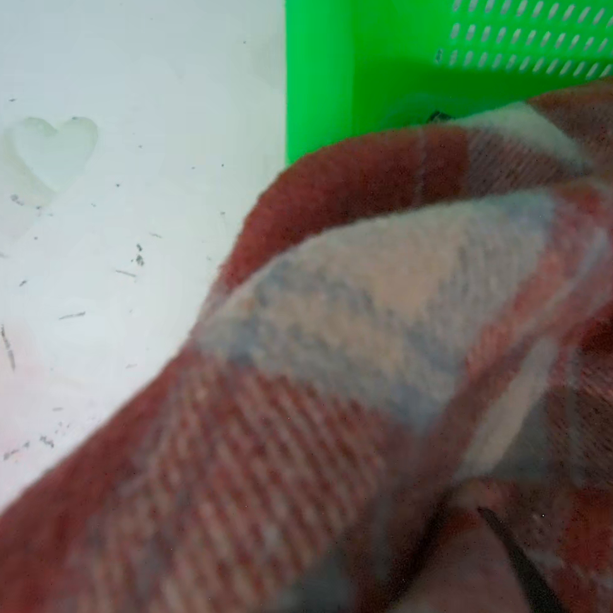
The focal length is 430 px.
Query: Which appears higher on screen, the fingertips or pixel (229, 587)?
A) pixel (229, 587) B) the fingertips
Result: B
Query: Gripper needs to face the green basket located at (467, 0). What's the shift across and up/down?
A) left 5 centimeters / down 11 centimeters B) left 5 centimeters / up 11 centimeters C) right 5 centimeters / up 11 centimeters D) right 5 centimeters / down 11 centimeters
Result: C
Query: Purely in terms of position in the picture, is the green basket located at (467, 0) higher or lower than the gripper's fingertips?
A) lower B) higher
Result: B
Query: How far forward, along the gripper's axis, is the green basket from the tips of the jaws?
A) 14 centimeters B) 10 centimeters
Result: A
